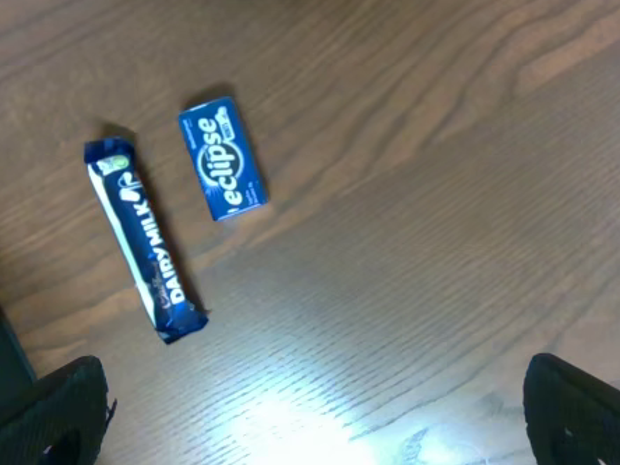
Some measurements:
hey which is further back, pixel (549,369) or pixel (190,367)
pixel (190,367)
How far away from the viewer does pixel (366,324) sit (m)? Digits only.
0.333
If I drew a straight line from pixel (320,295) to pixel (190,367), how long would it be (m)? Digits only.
0.110
